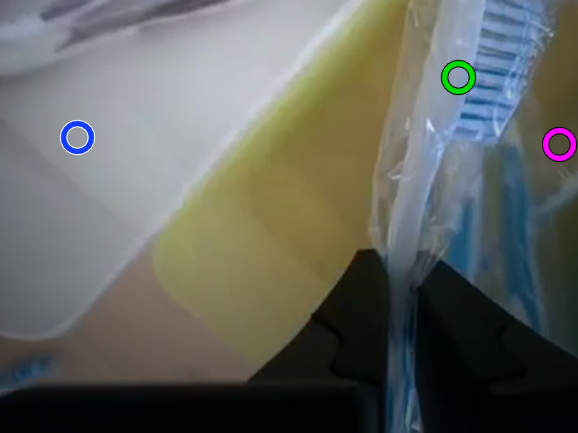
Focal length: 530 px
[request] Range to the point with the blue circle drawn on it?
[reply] 9.3 in
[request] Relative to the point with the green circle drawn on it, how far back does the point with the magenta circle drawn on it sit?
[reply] 3.1 in
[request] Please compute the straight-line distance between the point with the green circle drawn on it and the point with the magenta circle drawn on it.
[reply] 4.0 in
